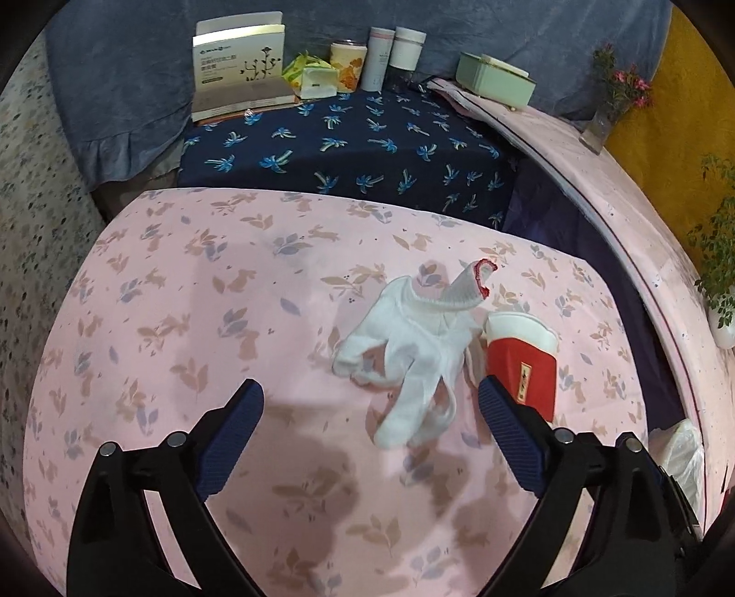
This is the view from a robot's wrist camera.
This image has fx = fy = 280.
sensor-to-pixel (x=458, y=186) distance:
56.8 centimeters
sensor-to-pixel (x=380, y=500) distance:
14.3 centimeters
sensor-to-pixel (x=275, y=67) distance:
46.8 centimeters
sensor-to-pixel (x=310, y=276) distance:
22.1 centimeters
